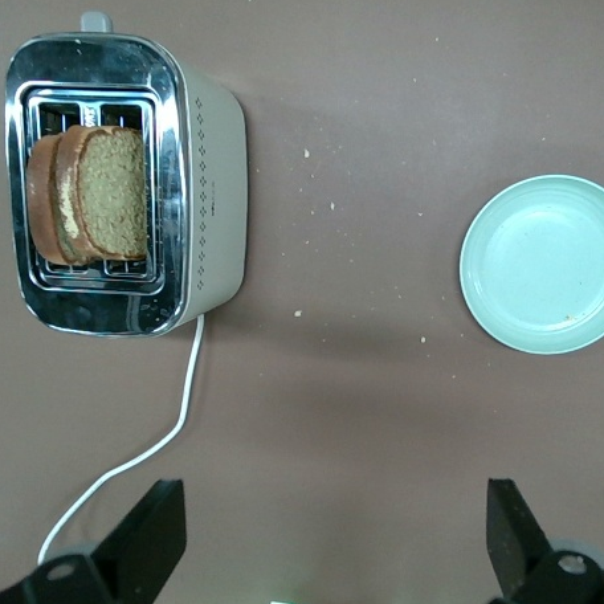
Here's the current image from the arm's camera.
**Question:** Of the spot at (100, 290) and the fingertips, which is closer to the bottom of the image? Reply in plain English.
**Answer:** The fingertips are nearer the bottom of the image than the spot at (100, 290).

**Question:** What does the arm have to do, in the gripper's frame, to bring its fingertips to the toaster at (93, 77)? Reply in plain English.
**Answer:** To touch the toaster, the robot must shift its gripper 210 millimetres to the left, 214 millimetres up and 259 millimetres forward.

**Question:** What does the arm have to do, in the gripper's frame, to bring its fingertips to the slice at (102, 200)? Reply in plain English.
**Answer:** To touch the slice at (102, 200), the robot must shift its gripper 200 millimetres to the left, 116 millimetres up and 247 millimetres forward.

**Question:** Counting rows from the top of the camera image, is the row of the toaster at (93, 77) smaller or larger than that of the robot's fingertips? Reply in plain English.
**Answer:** The row number is smaller for the toaster at (93, 77).

